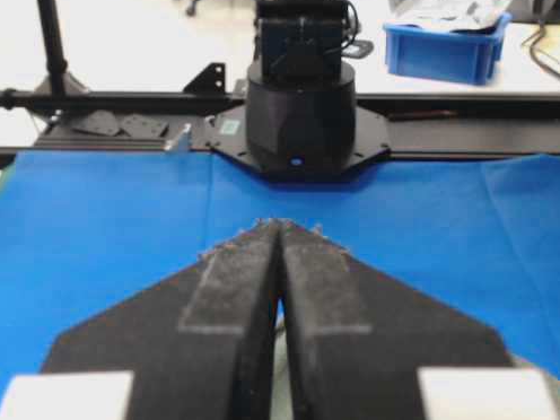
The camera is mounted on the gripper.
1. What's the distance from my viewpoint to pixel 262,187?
Maybe 74.8 cm.
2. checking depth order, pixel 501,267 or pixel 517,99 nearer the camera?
Closer: pixel 501,267
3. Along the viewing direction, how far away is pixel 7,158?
Depth: 82.6 cm.
